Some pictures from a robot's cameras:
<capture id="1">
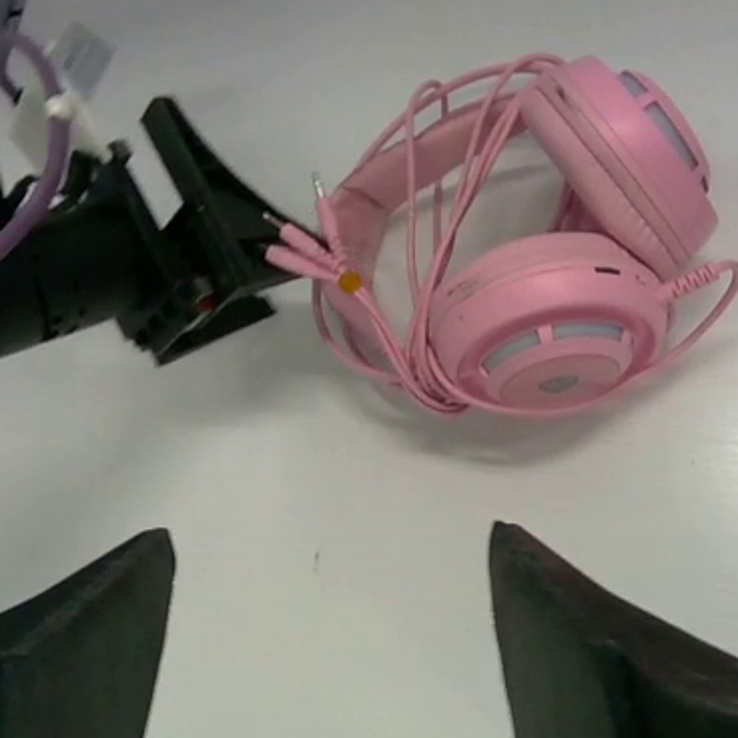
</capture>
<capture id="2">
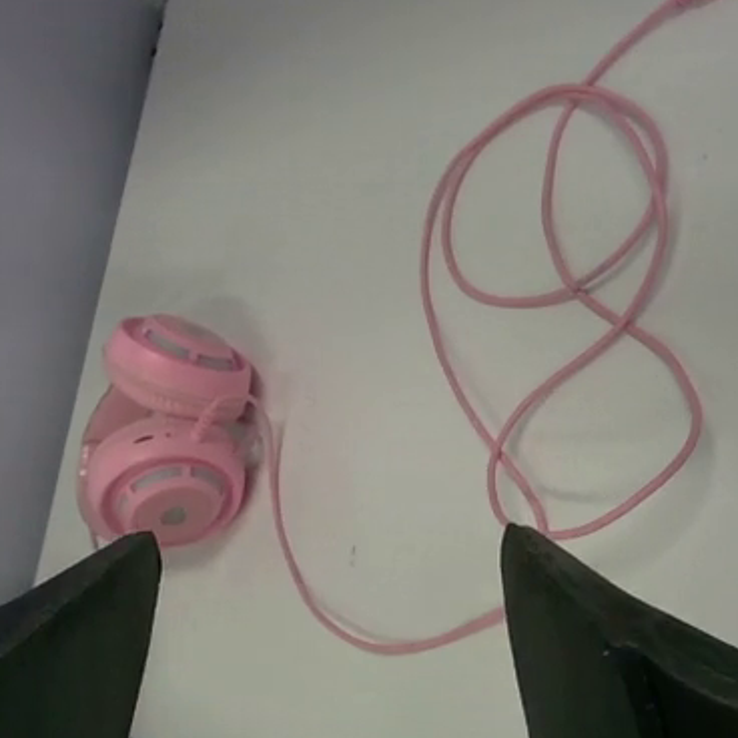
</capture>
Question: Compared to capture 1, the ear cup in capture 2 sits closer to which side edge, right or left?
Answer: left

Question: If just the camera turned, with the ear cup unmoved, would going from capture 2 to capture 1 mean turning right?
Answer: no

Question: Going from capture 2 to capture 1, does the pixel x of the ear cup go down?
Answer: no

